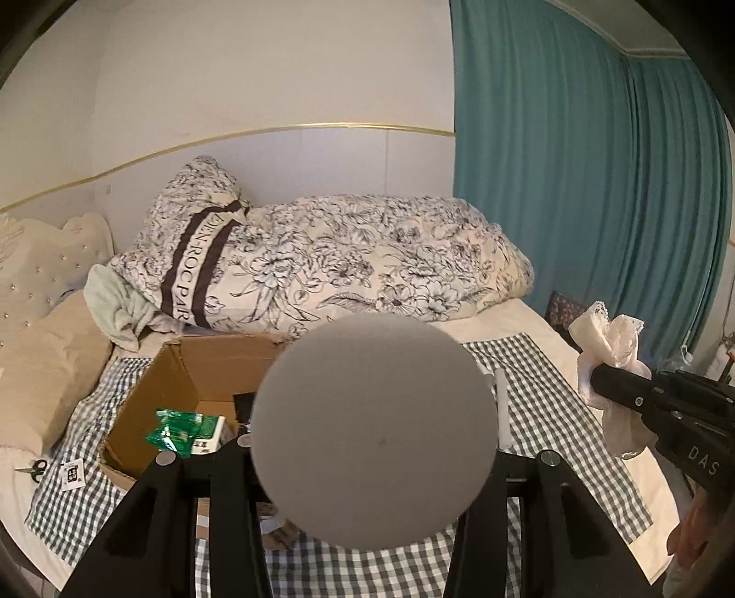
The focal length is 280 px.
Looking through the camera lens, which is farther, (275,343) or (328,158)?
(328,158)

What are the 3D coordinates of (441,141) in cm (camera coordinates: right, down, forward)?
(40.4, -82.2, 111.3)

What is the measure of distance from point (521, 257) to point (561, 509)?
982 mm

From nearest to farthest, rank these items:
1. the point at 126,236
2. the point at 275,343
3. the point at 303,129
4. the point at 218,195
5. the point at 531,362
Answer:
the point at 275,343
the point at 531,362
the point at 218,195
the point at 303,129
the point at 126,236

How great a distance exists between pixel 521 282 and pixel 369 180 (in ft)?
2.680

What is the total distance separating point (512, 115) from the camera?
1.052 metres

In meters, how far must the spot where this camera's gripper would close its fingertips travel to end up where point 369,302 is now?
0.528

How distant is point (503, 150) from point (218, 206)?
4.507 ft

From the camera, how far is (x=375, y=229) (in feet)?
2.732

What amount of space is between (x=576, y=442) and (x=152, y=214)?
1.290 metres

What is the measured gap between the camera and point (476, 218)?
893 mm

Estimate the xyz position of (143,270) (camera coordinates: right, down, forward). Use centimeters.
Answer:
(-54.8, -11.7, 57.4)

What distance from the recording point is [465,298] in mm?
713

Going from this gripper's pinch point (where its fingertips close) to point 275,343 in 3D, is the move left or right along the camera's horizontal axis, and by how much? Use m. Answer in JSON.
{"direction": "left", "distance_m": 0.123}

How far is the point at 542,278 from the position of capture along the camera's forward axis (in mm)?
1588

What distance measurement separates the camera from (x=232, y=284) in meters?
0.592

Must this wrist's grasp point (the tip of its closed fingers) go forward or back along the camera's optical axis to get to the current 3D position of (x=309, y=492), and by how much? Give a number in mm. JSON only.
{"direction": "back", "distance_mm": 81}

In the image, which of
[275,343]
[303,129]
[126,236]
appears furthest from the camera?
[126,236]

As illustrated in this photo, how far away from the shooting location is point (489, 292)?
73.3cm

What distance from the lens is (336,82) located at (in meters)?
0.961

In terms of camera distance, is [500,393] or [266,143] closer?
[500,393]

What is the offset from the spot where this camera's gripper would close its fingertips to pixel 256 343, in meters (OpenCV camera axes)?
(-0.155, 0.009, 0.290)

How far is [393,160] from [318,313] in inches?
36.35

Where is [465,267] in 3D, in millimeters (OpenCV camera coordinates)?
(301, -134, 736)

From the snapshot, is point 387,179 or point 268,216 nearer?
point 268,216

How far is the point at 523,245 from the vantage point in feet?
4.742

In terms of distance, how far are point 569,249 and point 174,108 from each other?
8.165 feet
